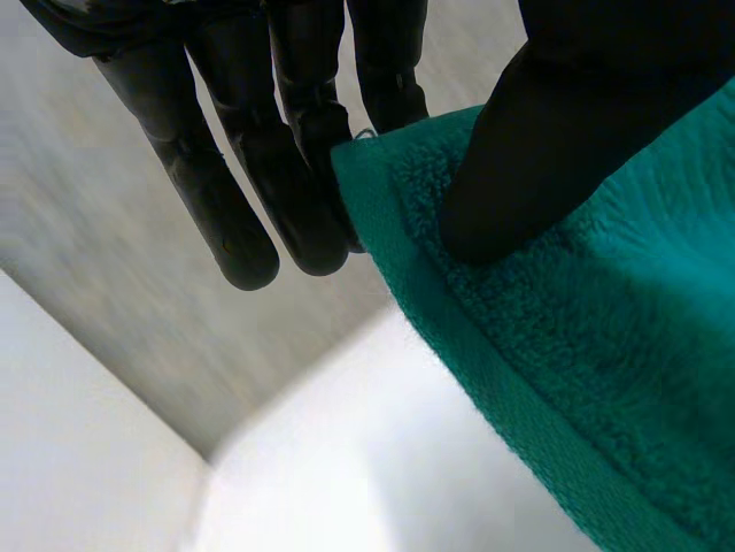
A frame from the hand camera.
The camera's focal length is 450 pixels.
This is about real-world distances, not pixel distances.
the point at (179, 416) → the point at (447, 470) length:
43 centimetres.
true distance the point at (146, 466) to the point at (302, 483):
20 centimetres.
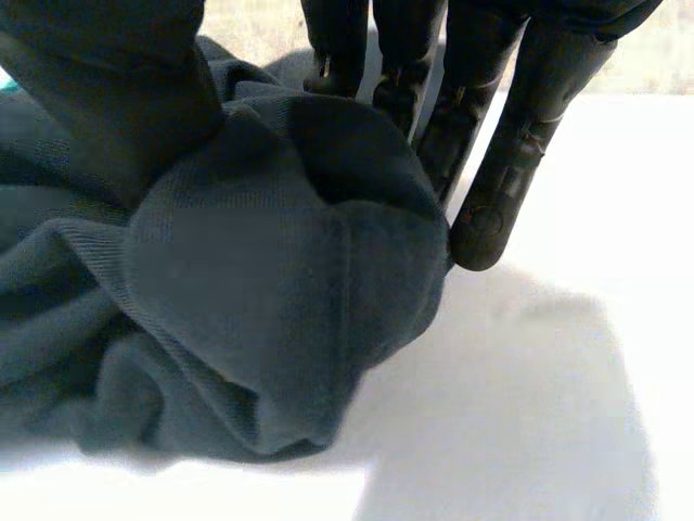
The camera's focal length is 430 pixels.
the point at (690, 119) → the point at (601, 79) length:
19 centimetres.
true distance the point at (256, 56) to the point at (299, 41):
10 centimetres.
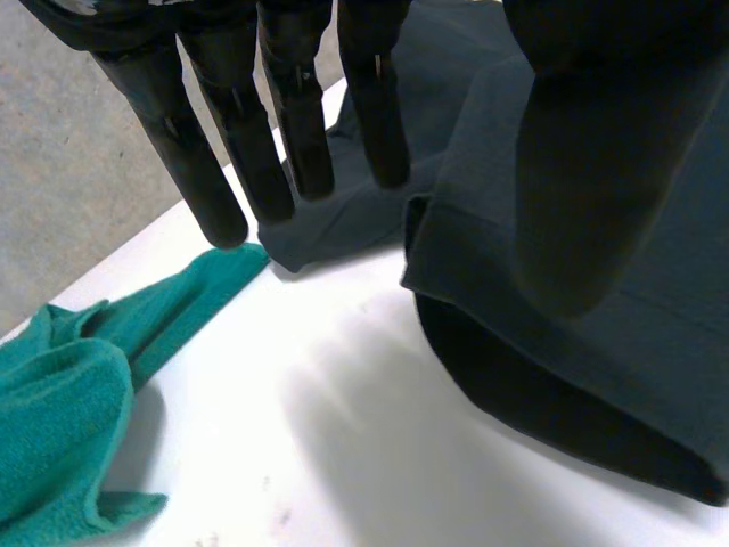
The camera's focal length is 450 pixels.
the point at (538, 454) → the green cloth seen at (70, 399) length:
25 centimetres.
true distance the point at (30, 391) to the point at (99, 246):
44 centimetres.
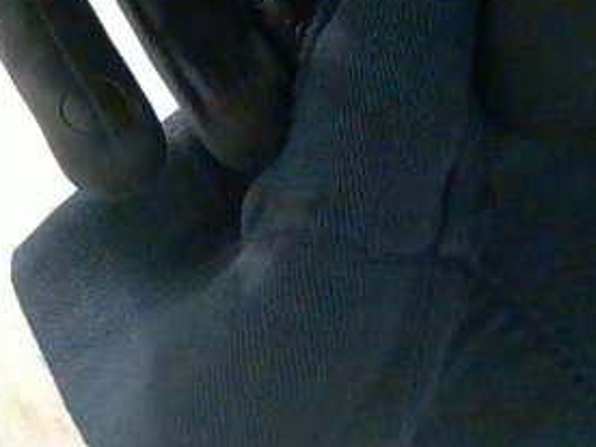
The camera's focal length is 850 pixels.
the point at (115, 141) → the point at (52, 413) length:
52 centimetres.
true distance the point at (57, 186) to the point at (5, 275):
8 centimetres.
